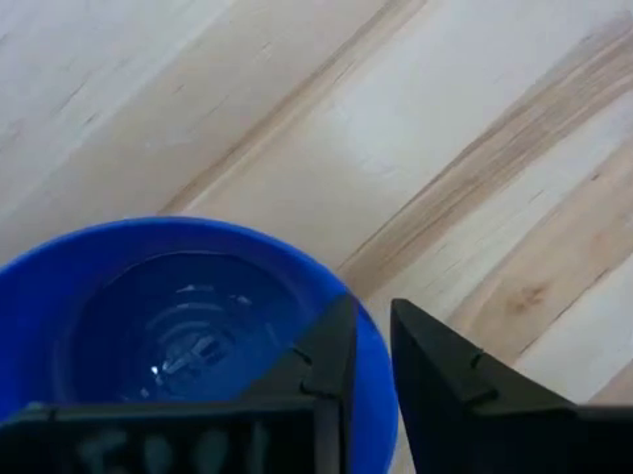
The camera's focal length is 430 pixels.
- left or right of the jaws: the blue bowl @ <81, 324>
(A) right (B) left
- B
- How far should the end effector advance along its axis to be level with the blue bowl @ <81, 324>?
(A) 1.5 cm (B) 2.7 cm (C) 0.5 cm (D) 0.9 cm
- B
